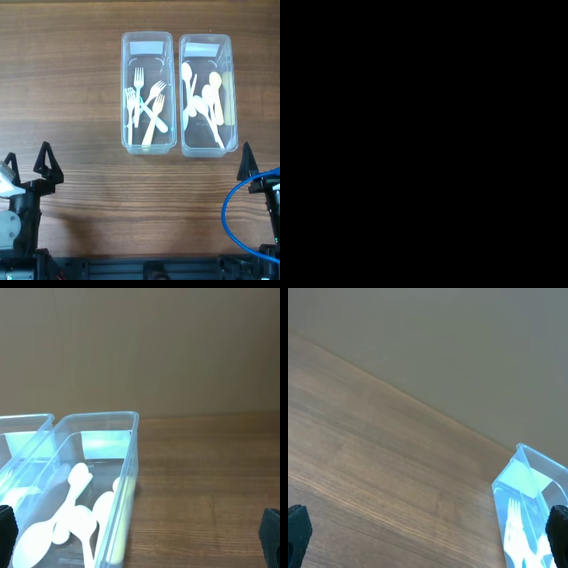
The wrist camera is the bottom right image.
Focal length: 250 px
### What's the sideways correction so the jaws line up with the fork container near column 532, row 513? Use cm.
right: 13.9 cm

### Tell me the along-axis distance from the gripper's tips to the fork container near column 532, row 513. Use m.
0.186 m

